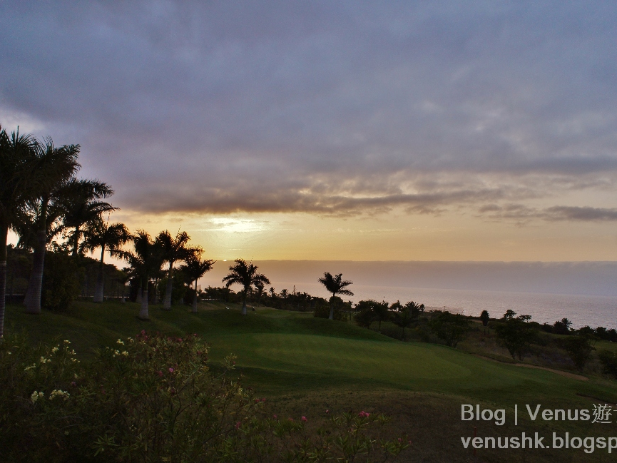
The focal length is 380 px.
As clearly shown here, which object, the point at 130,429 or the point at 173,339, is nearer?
the point at 130,429

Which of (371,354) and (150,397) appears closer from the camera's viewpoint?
(150,397)

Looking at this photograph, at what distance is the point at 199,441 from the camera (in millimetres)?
3145

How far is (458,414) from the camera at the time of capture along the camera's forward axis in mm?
9836

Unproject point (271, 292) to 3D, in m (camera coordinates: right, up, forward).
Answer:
(-7.66, -12.72, 79.30)

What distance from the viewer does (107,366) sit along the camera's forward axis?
422 cm

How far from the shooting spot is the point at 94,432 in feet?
11.9

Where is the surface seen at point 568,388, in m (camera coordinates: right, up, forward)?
(12.98, -7.84, 18.42)

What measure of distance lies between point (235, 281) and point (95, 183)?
20013 millimetres

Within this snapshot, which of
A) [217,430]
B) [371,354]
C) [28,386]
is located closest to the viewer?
[217,430]

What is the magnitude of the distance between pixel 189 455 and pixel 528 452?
8.73 meters

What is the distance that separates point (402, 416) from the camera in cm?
944

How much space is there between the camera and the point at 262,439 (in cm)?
353

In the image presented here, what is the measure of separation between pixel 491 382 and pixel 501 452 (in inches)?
431

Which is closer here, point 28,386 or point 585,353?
point 28,386

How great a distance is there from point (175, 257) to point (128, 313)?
24.2 ft

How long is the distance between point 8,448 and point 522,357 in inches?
2170

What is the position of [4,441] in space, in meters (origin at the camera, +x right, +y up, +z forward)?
(-2.91, -2.02, 3.72)

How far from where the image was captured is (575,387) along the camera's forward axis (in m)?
18.8

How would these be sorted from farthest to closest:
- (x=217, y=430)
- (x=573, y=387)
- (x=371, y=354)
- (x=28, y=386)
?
1. (x=371, y=354)
2. (x=573, y=387)
3. (x=28, y=386)
4. (x=217, y=430)

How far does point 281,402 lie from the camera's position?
1087 centimetres

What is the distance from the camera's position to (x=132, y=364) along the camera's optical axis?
12.4 ft

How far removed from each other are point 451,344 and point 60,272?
39.6 m
